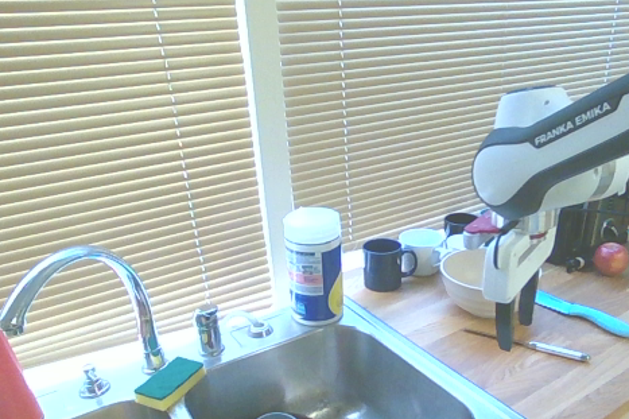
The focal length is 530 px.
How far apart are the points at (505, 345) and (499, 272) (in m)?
0.141
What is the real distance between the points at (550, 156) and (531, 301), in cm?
34.9
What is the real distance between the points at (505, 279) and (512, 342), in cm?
12.9
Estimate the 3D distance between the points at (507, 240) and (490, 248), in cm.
2.3
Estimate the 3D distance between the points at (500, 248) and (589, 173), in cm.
14.0
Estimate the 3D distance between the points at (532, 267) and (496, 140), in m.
0.248
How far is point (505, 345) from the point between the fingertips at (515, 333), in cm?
4.8
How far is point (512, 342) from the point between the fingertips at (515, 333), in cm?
4.9
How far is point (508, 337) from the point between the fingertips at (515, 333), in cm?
5.5
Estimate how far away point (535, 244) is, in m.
0.741
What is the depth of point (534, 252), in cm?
73.3
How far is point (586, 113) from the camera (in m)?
0.466
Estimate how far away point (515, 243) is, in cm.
66.5
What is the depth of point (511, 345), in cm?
74.4
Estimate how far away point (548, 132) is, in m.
0.502
